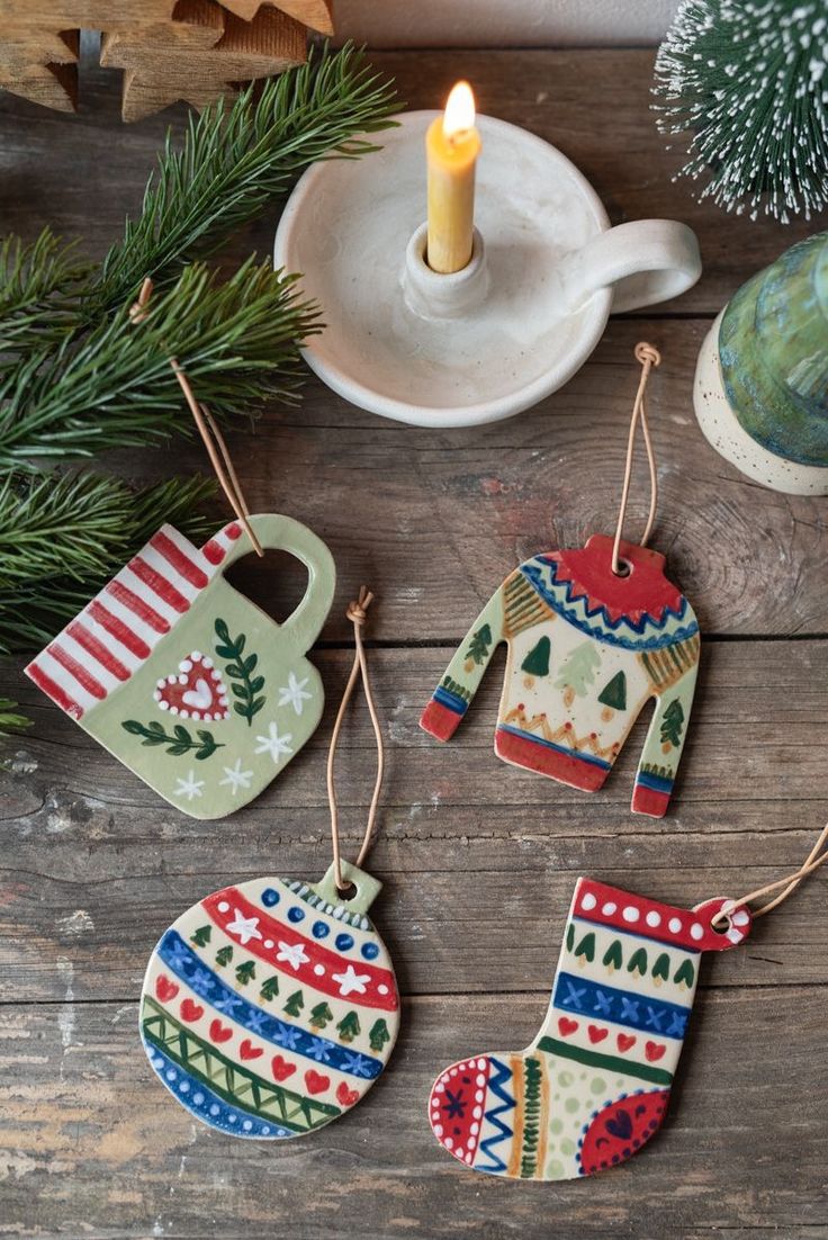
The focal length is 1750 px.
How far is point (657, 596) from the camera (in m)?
0.546
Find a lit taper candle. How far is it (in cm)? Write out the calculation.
Location: (452, 181)
Opposite edges: (448, 272), (458, 82)
Span in the image = √((458 - 448)² + (272 - 82)²) = 190 px
Physical span ≈ 5.4 cm
Depth = focal length × physical span / span in the image = 1750 × 5.4 / 190 = 49.7 cm
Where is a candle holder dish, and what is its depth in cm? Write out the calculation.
Location: (483, 302)
Opposite edges: (278, 264), (698, 268)
Span in the image = √((698 - 278)² + (268 - 264)²) = 420 px
Physical span ≈ 13.3 cm
Depth = focal length × physical span / span in the image = 1750 × 13.3 / 420 = 55.4 cm
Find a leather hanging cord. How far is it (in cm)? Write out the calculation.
Location: (335, 737)
Opposite edges: (342, 890), (362, 587)
Span in the image = √((362 - 342)² + (890 - 587)²) = 304 px
Physical span ≈ 9.4 cm
Depth = focal length × physical span / span in the image = 1750 × 9.4 / 304 = 54.1 cm
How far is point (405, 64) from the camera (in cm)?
58.0
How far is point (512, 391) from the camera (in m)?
0.542
